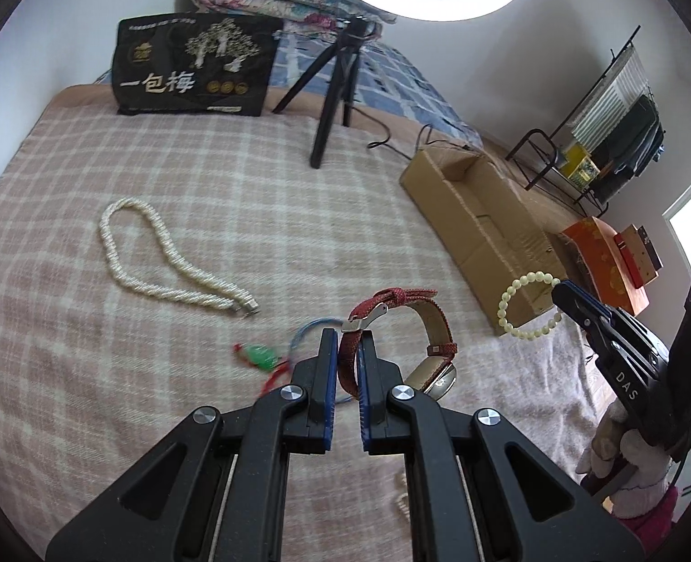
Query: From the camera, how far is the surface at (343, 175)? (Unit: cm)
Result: 33 cm.
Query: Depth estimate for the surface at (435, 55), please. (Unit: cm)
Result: 117 cm.
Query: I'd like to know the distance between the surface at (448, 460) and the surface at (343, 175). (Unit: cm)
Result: 33 cm.
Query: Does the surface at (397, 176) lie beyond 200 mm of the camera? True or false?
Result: True.
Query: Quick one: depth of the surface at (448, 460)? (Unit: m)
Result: 0.05 m.
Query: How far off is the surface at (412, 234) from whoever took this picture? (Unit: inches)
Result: 13 in.
